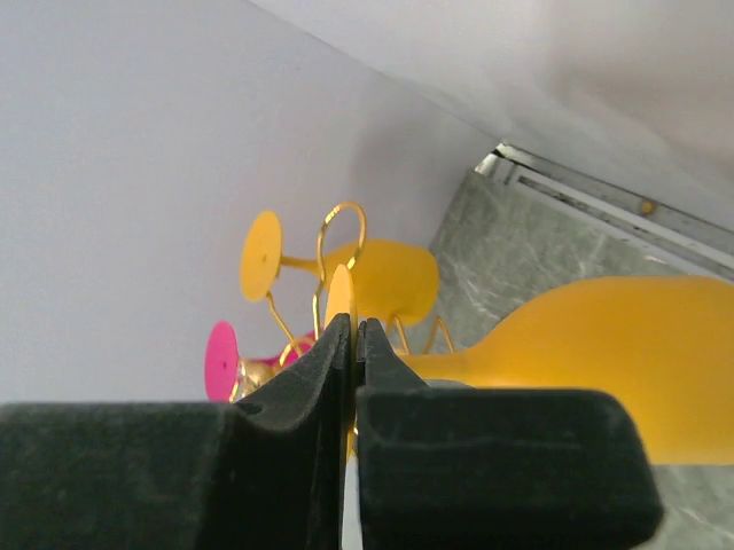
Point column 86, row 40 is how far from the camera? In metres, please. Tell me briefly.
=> Maybe 0.349 metres.
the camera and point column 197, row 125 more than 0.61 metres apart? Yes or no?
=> no
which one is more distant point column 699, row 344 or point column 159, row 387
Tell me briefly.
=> Point column 159, row 387 is further away.
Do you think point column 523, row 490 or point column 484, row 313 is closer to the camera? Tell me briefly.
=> Point column 523, row 490, by the look of it.
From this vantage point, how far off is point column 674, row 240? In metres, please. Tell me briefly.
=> It's about 0.412 metres away.
